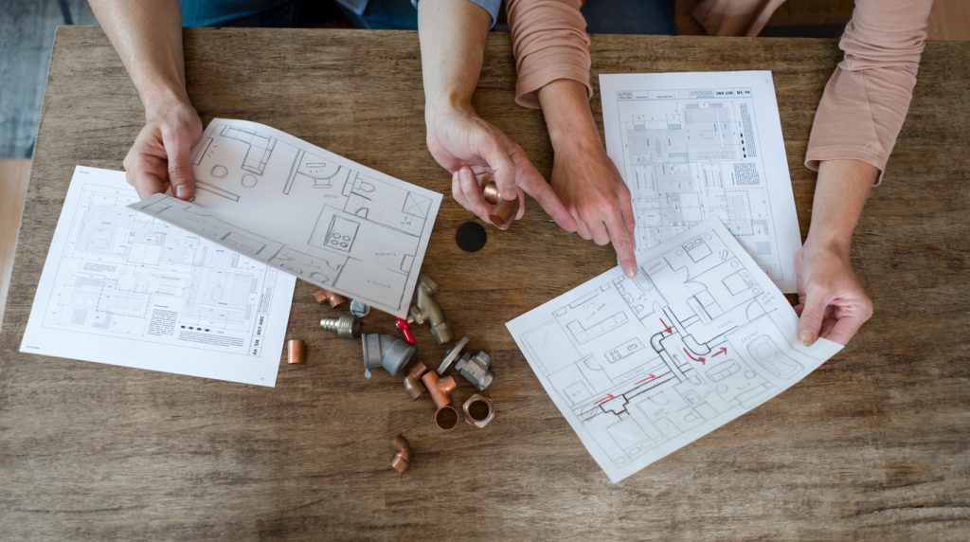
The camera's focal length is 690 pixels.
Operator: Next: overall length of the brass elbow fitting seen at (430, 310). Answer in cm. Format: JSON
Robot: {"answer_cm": 7.1}
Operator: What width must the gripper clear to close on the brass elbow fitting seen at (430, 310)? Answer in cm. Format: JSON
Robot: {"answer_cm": 3.5}
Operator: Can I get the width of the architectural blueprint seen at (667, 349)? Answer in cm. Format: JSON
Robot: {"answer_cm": 19.2}
